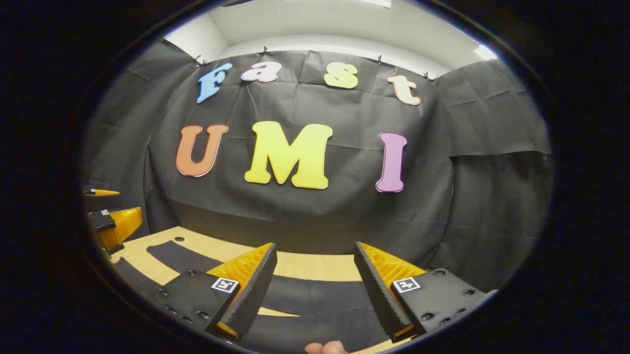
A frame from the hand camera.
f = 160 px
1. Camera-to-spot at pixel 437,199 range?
27.3 inches
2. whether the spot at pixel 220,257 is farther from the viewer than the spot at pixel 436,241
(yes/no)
No
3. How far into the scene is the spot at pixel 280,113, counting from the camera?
26.6 inches
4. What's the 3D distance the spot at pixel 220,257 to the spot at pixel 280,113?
31.3 inches
